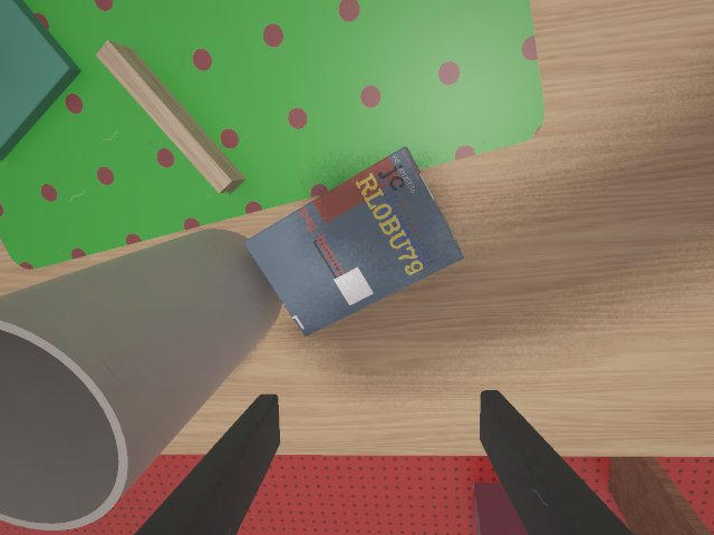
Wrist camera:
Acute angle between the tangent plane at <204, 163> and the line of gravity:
90°
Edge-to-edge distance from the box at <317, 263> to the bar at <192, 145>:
3.0 centimetres
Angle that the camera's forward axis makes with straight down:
19°
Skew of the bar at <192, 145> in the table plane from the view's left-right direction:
49°
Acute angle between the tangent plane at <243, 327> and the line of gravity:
0°
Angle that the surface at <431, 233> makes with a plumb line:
90°
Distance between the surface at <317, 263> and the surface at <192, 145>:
9.5 centimetres
